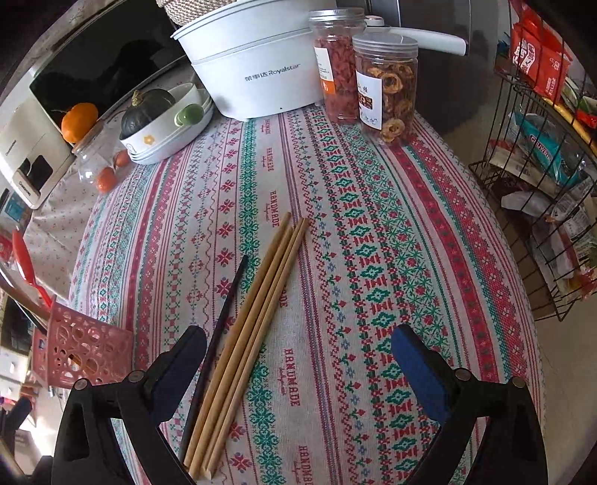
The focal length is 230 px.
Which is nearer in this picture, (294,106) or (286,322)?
(286,322)

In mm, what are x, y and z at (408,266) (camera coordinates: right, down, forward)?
(79, 3, 154)

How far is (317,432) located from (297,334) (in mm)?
71

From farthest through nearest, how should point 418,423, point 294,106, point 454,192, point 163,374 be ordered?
point 294,106 → point 454,192 → point 418,423 → point 163,374

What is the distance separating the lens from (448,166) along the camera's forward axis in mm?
183

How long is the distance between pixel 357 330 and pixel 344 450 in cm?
8.5

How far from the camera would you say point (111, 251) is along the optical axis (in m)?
0.24

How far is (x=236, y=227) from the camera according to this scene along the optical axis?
203 mm

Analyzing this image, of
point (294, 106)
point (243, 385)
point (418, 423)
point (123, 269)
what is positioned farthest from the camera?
point (294, 106)

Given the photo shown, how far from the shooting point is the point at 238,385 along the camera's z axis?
141mm

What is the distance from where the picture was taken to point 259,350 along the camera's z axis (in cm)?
15.3

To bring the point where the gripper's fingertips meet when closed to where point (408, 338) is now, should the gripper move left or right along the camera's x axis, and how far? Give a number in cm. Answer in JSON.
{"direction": "right", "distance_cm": 4.7}

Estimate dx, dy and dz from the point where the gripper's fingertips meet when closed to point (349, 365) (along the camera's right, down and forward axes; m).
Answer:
(0.031, 0.030, 0.007)

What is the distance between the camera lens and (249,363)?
0.482ft

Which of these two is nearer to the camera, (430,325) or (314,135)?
(430,325)

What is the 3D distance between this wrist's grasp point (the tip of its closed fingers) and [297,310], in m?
0.03

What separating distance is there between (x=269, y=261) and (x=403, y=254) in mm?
103

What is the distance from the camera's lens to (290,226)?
192 mm

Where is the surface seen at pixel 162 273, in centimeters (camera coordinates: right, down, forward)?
(-13.8, 1.1, 20.2)

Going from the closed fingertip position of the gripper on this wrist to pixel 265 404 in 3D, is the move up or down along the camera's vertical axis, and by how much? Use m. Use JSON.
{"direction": "down", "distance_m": 0.062}

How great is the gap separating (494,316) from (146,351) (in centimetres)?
29.3

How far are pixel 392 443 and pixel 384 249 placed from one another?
0.460 ft

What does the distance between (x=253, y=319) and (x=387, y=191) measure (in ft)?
0.51

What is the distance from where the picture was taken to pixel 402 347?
0.10m

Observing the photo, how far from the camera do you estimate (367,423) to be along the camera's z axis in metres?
0.12

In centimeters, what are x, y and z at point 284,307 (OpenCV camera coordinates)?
(-1.1, 3.3, 16.3)

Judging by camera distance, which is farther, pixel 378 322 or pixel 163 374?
pixel 378 322
